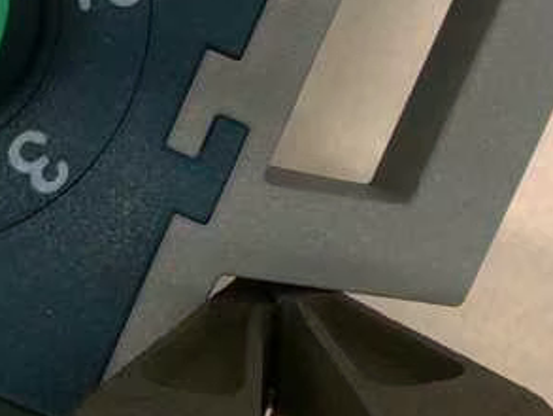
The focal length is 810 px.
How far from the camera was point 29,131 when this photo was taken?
0.362 feet

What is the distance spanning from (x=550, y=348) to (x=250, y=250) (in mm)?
116

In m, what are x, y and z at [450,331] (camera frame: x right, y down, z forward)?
(0.041, 0.030, 0.200)

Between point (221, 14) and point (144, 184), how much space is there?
2.6 cm

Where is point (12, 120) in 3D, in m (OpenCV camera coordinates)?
(-0.037, -0.012, 0.110)

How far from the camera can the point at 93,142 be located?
0.111 meters

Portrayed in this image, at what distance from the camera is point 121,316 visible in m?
0.115

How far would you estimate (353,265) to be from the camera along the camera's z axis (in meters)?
0.115

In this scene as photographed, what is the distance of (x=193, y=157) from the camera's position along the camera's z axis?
4.40 inches

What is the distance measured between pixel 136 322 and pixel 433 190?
0.150 ft

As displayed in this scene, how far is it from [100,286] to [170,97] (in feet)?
0.094

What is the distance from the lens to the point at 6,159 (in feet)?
0.363

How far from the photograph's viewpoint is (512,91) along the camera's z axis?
0.112m

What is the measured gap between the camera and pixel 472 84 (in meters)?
0.112

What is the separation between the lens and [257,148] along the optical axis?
112 millimetres

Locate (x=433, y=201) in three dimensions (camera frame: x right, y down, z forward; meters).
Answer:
(0.022, -0.001, 0.114)

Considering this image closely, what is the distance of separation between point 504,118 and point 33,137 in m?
0.066
